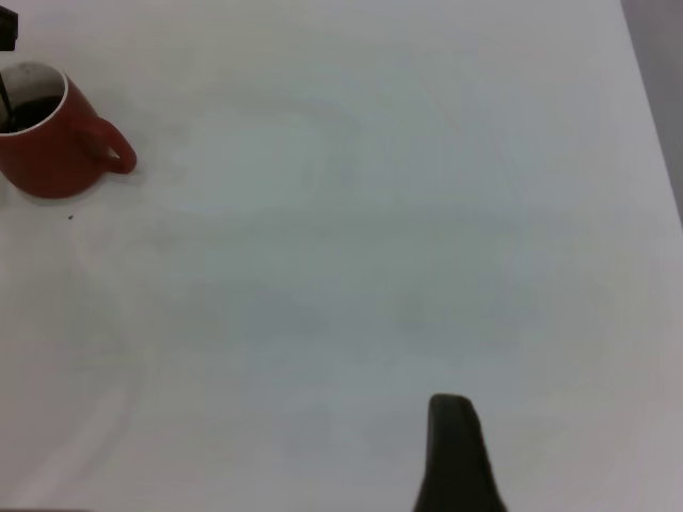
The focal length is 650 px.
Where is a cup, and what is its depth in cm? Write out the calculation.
Pixel: (47, 160)
Endpoints: (68, 78), (68, 196)
Span in the image = 196 − 78 = 118 px
Real span ≈ 10.4 cm
Distance = focal length × real span / span in the image = 650 × 10.4 / 118 = 57.3 cm
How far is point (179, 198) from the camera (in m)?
0.575
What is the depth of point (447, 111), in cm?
61.7
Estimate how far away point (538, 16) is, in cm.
67.8
